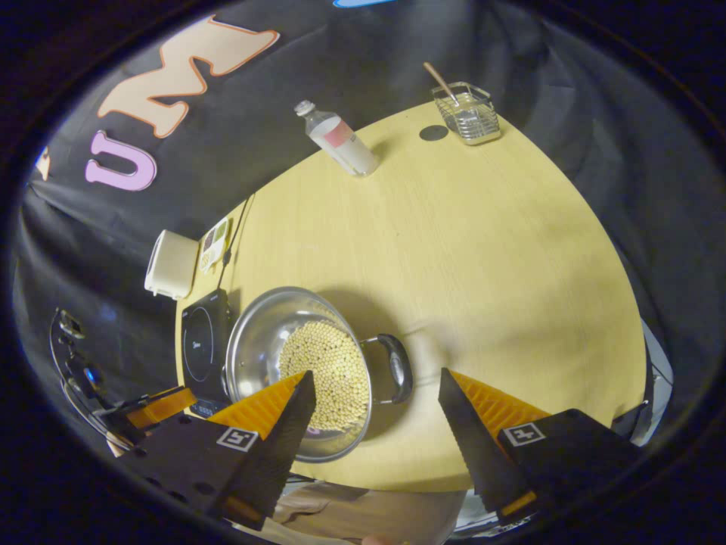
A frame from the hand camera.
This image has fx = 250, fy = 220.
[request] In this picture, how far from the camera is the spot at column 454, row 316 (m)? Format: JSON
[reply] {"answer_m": 0.260}
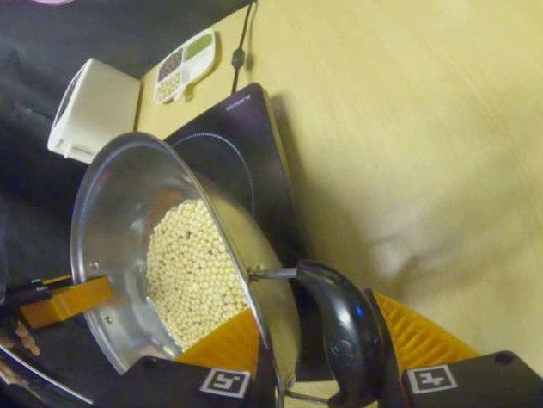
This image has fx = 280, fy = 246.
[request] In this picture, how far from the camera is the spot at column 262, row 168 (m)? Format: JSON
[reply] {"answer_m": 0.236}
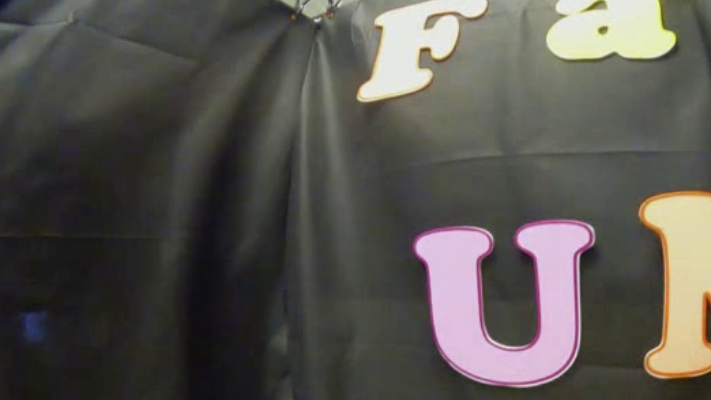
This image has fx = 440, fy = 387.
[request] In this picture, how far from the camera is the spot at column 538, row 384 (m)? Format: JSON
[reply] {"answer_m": 0.526}
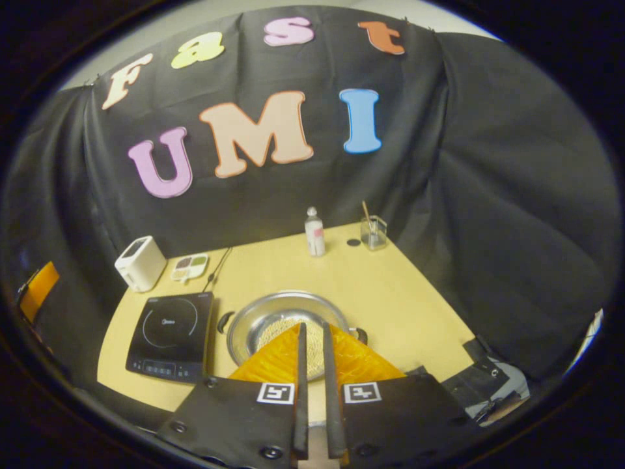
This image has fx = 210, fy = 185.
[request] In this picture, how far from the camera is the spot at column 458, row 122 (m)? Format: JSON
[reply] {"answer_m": 0.664}
